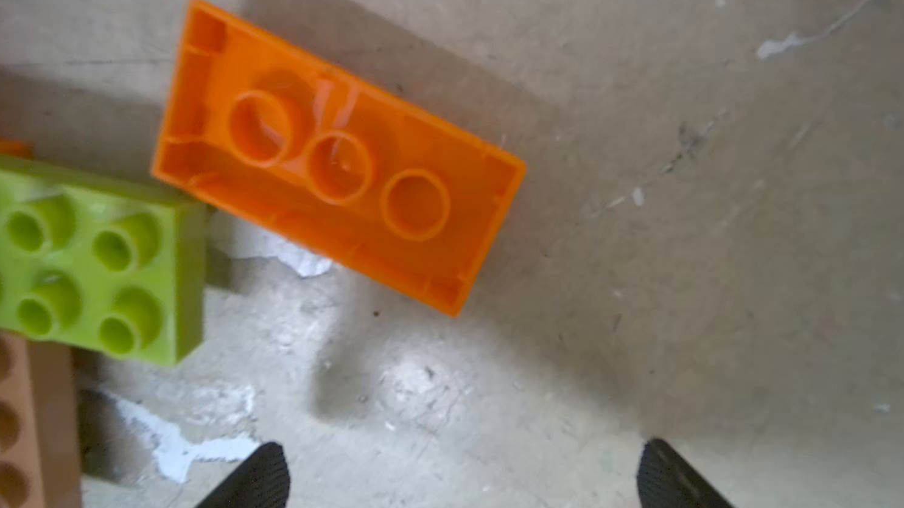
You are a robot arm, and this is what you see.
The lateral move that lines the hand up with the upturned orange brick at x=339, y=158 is 2.5 cm left.
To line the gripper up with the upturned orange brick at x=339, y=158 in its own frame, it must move 6.3 cm up.
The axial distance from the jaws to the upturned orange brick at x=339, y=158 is 1.6 cm.
